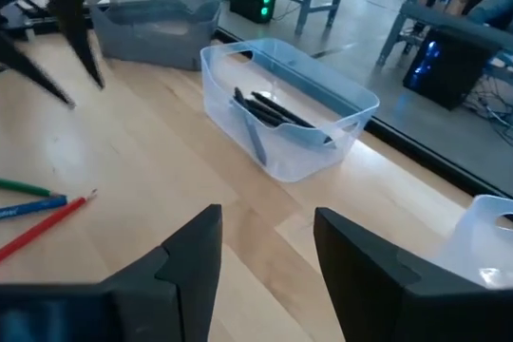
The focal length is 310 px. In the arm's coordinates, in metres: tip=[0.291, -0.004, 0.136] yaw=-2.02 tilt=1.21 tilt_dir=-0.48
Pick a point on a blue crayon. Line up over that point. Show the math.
Blue crayon: at (5, 213)
Going straight down, the gripper lands: below the picture
Offset right in the picture ~ -0.203 m
Offset up in the picture ~ 0.104 m
Picture right, in the arm's axes = (cos(yaw), sin(yaw)) = (cos(-2.02), sin(-2.02)) = (-0.434, -0.901)
Picture up, in the arm's axes = (-sin(yaw), cos(yaw)) = (0.901, -0.434)
Move = offset right * picture right + offset up * picture up = -0.203 * (-0.434, -0.901) + 0.104 * (0.901, -0.434) = (0.182, 0.138) m
Goal = tip + move = (0.291, -0.004) + (0.182, 0.138) = (0.473, 0.134) m
Distance to move = sqrt(0.182**2 + 0.138**2) = 0.228 m
Already lined up (within 0.02 m)? 0.228 >= 0.02, so no
